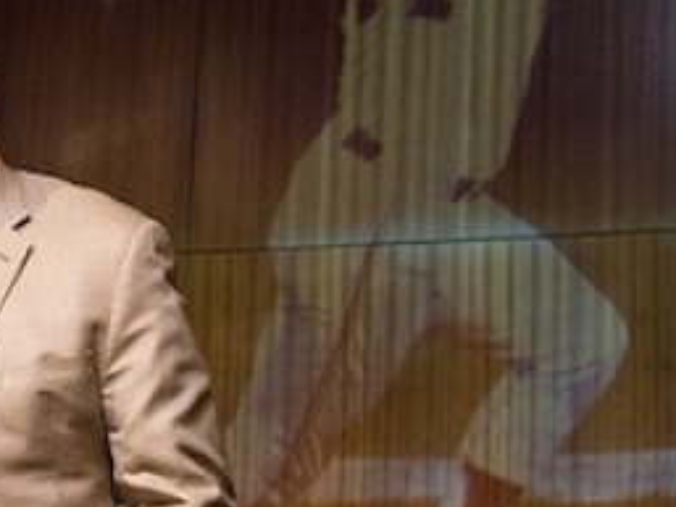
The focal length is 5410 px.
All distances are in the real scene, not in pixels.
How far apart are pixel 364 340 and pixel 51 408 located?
14.5 feet

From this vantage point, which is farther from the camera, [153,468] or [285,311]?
[285,311]

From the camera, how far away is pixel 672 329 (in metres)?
9.09

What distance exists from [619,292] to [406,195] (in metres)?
0.51

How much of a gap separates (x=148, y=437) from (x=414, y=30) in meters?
4.68

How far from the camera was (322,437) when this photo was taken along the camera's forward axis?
9379 millimetres

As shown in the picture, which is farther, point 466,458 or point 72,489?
point 466,458

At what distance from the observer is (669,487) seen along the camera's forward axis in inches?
353

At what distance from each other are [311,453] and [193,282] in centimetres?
55

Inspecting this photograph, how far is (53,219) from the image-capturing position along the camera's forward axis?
5.29 meters

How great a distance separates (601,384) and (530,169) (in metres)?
0.47

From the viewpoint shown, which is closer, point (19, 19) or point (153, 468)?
point (153, 468)

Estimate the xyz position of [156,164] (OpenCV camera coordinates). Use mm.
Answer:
(-333, -164, 9916)

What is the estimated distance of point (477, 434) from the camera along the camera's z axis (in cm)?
920

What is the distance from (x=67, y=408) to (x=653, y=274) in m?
4.19

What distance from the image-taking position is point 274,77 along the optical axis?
980cm

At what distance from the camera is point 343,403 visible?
9372 millimetres

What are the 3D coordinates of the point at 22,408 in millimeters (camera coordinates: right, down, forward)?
(-291, 143, 4983)

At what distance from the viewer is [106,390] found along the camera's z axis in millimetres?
5059

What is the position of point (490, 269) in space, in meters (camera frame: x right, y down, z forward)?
(0.26, 0.03, 9.32)

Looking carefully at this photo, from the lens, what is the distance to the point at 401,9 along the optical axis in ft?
31.6
